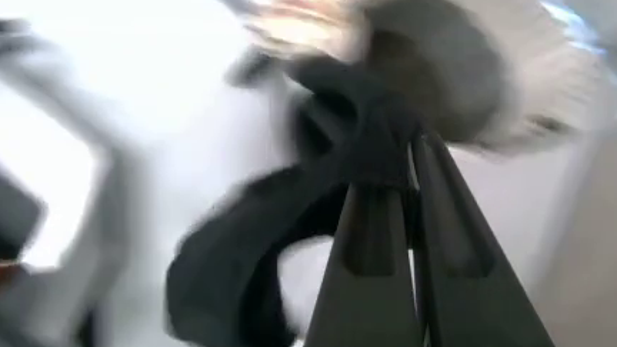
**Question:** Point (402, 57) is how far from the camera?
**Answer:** 101.3cm

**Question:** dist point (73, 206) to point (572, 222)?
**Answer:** 122.2cm

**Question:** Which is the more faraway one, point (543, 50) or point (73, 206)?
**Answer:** point (543, 50)

